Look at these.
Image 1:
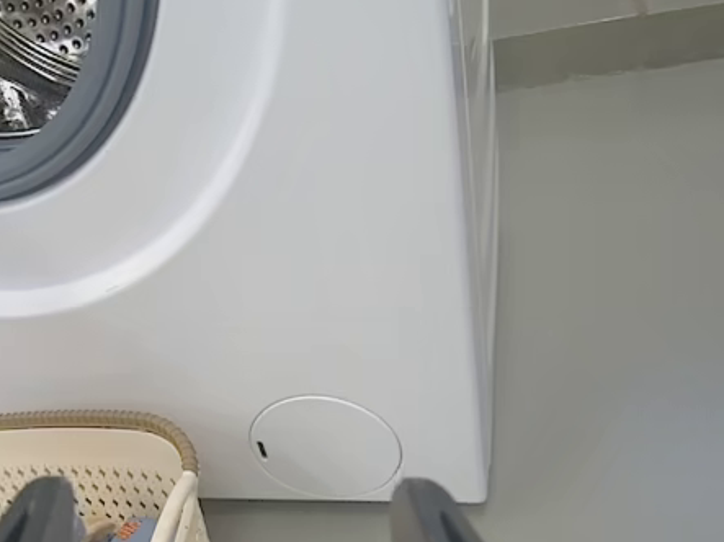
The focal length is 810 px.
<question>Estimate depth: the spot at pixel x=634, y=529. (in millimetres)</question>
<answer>about 568 millimetres</answer>
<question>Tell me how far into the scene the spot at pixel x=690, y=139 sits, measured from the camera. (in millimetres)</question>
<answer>about 993 millimetres</answer>
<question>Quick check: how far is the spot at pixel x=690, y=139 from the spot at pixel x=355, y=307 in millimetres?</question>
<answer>about 638 millimetres</answer>
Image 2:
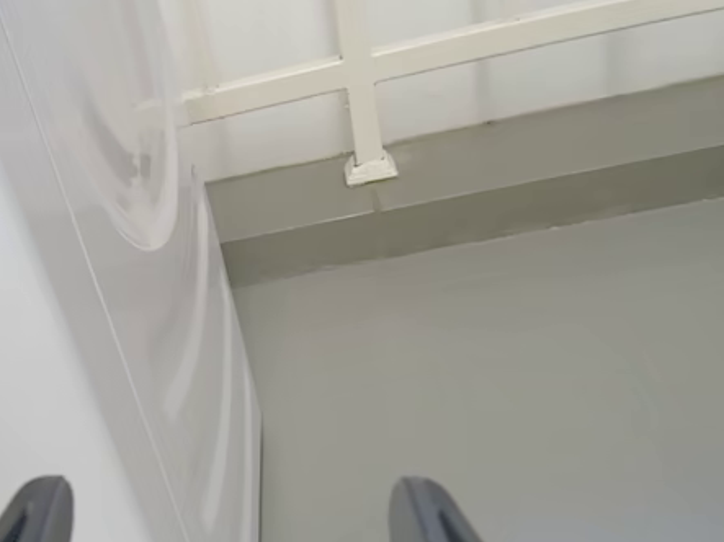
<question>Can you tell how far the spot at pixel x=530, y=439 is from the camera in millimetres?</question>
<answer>about 780 millimetres</answer>
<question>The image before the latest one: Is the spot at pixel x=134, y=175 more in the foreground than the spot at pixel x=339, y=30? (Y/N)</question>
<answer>N</answer>
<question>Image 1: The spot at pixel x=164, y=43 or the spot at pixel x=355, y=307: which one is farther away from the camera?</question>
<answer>the spot at pixel x=355, y=307</answer>
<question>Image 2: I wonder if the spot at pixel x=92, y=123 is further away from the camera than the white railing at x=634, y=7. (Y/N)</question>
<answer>N</answer>
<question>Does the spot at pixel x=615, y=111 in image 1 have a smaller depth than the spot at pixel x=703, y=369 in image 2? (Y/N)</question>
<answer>N</answer>
